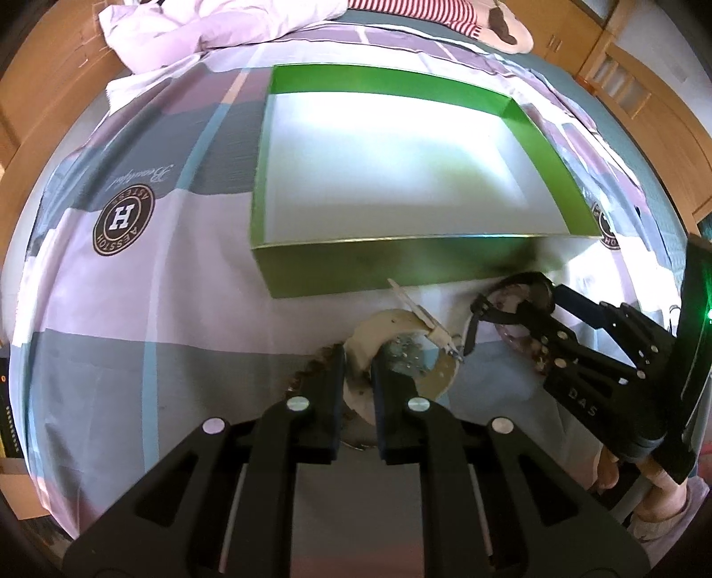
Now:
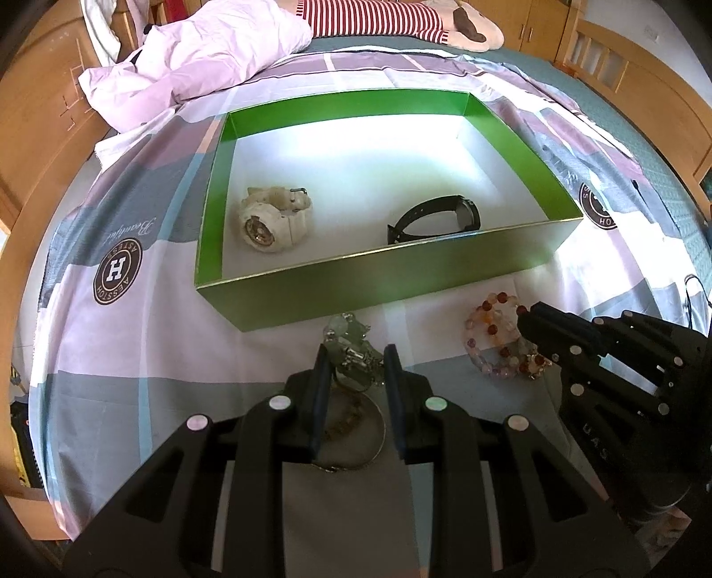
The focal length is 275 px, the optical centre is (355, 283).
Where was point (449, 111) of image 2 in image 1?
[485, 109]
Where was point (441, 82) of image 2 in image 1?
[473, 77]
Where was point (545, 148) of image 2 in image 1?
[566, 161]
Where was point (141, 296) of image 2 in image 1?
[153, 249]
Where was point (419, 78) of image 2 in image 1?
[452, 68]
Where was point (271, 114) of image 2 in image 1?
[318, 76]
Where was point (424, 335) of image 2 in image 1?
[453, 320]
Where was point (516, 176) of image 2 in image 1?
[543, 185]
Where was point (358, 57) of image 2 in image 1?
[392, 35]
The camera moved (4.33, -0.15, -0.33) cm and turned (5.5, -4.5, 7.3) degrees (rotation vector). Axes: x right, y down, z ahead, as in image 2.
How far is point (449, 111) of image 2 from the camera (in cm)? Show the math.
Same point in image 1: (485, 109)
Lens distortion: too large to triangulate
Depth by eye ~ 26.7 cm
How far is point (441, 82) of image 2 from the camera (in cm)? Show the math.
Same point in image 1: (473, 77)
Lens distortion: too large to triangulate
Depth by eye ~ 41.9 cm
